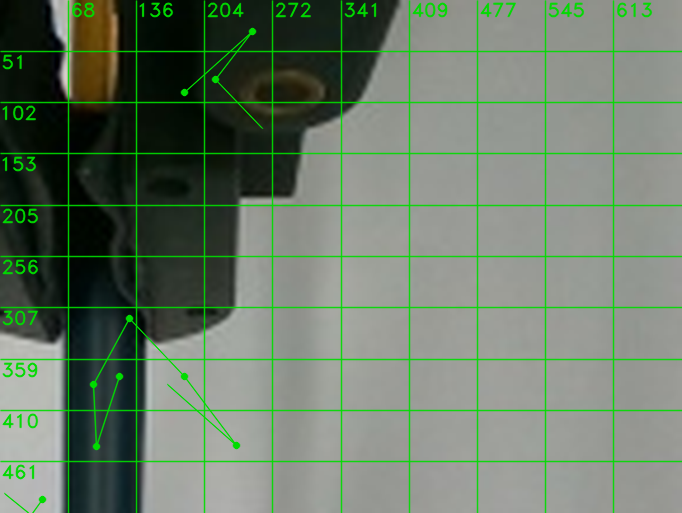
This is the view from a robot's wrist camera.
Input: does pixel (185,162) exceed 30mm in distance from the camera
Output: Yes.
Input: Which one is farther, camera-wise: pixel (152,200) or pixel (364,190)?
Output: Pixel (364,190).
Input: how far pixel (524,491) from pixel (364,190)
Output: 53mm.
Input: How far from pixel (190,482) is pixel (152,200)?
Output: 99mm.
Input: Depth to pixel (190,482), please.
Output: 162mm.
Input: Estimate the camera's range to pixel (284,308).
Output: 165mm.
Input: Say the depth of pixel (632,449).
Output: 171mm.
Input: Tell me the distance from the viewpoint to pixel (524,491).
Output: 168mm.
